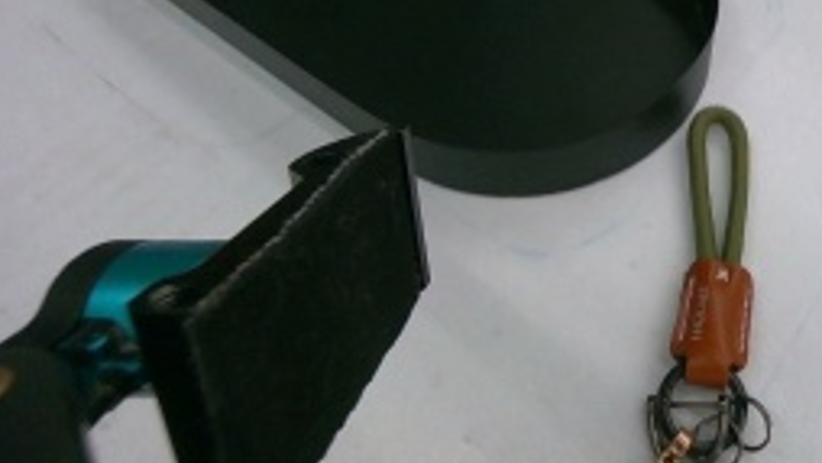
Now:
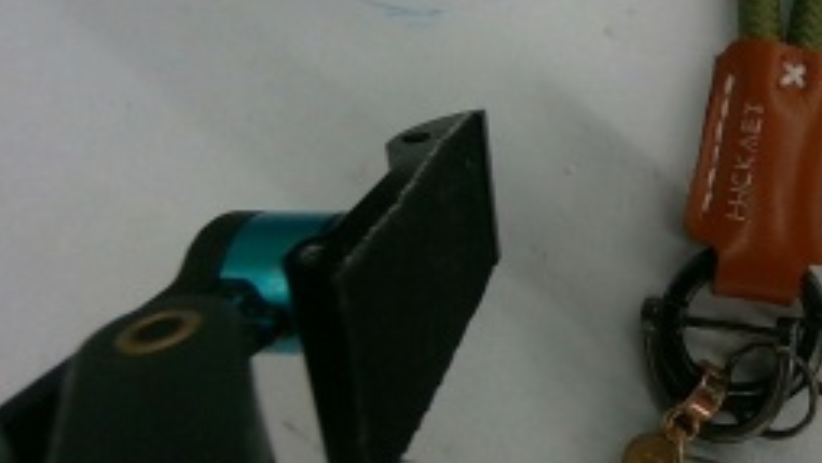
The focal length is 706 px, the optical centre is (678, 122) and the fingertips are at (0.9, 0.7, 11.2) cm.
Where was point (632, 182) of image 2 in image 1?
[641, 338]
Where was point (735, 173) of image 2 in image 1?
[695, 318]
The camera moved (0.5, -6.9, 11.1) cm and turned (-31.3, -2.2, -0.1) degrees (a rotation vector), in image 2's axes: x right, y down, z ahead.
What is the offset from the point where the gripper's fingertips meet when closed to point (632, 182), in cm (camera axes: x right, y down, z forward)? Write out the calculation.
In image 1: (641, 338)
Lens distortion: small
Corrected for the turn = (641, 338) rotated by (31.3, 2.2, 0.1) degrees = (669, -58)
Parallax in y = -58 - 182 = -240 px
Pixels from centre = -58 - 122 = -180 px
Depth = (focal length * move down - pixels from centre * move ahead) / parallax = (706 * (-6.9) - (-180) * 11.1) / (-240) = (-4871.4 - (-1998)) / (-240) = -2873.4 / (-240) = 12.0 cm
Right of the camera = (x - centre x) * depth / focal length = (632 - 678) * 12.0 / 706 = -0.8 cm
Down from the camera = (y - centre y) * depth / focal length = (182 - 122) * 12.0 / 706 = 1.0 cm
From the fingertips = (right, down, depth) - fingertips = (-0.8, 1.0, 12.0) - (0.9, 0.7, 11.2) = (-1.7, 0.3, 0.8) cm
Is that point where the fingertips would close? maybe
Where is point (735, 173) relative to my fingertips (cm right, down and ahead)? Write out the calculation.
In image 1: (695, 318)
Lens distortion: small
Corrected for the turn = (695, 318) rotated by (31.3, 2.2, 0.1) degrees = (723, -78)
Parallax in y = -78 - 173 = -251 px
Pixels from centre = -78 - 122 = -200 px
Depth = (focal length * move down - pixels from centre * move ahead) / parallax = (706 * (-6.9) - (-200) * 11.1) / (-251) = (-4871.4 - (-2220)) / (-251) = -2651.4 / (-251) = 10.6 cm
Right of the camera = (x - centre x) * depth / focal length = (735 - 678) * 10.6 / 706 = 0.9 cm
Down from the camera = (y - centre y) * depth / focal length = (173 - 122) * 10.6 / 706 = 0.8 cm
From the fingertips = (right, down, depth) - fingertips = (0.9, 0.8, 10.6) - (0.9, 0.7, 11.2) = (0.0, 0.1, -0.6) cm
Is that point where the fingertips would close? yes
